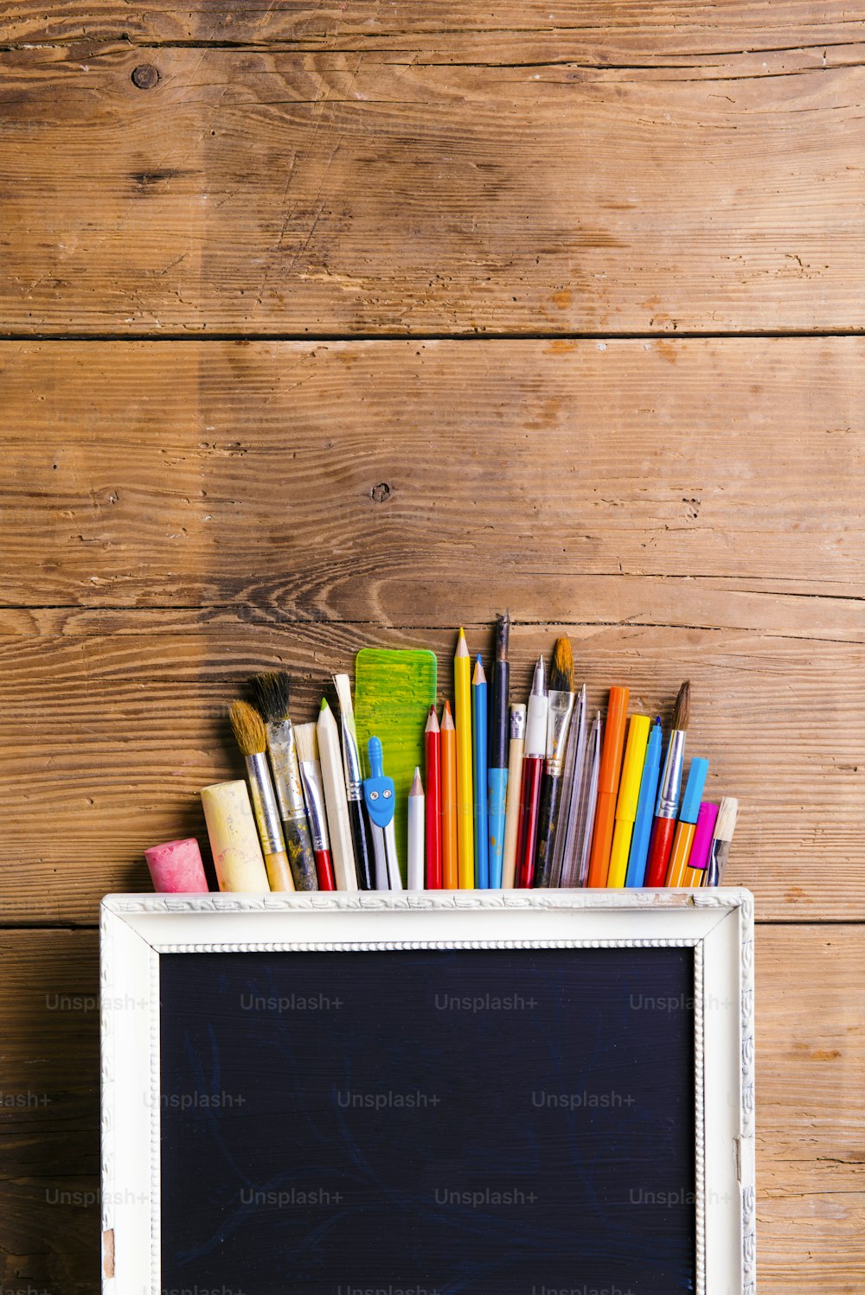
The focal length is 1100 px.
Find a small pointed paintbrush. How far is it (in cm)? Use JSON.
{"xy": [553, 755], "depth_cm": 46.1}
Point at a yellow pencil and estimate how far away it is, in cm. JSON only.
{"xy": [464, 761], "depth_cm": 45.8}
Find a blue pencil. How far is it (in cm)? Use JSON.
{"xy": [479, 776], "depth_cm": 45.8}
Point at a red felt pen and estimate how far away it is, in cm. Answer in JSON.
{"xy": [531, 779], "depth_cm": 45.7}
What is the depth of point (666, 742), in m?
0.474
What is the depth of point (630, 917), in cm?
42.7
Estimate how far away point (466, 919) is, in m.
0.427
